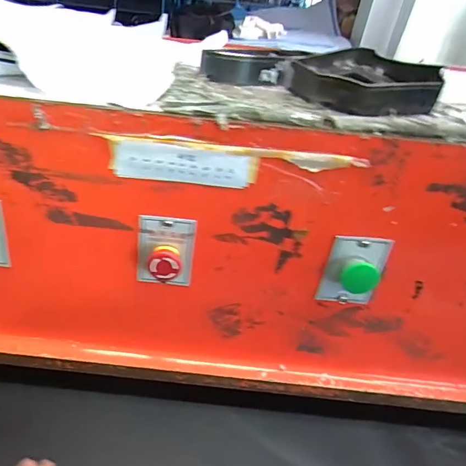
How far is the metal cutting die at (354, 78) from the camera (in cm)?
41.5
